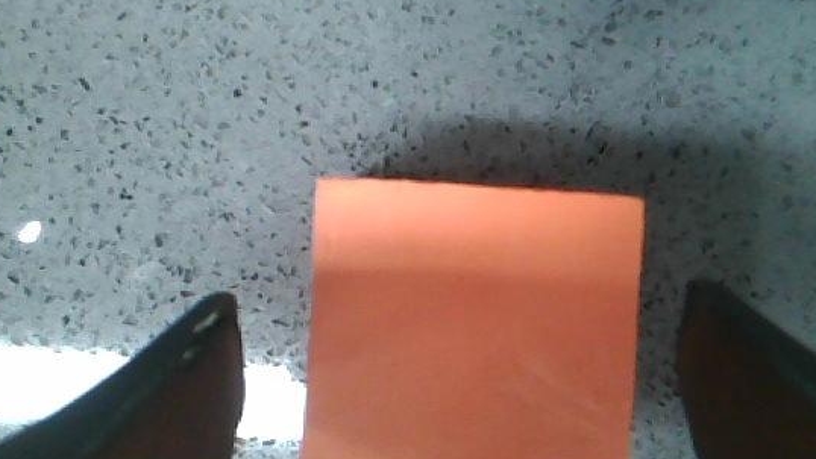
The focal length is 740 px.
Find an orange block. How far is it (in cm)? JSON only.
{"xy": [472, 347], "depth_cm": 13.2}
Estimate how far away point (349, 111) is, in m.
0.195
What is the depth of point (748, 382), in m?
0.092
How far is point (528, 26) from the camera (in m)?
0.199
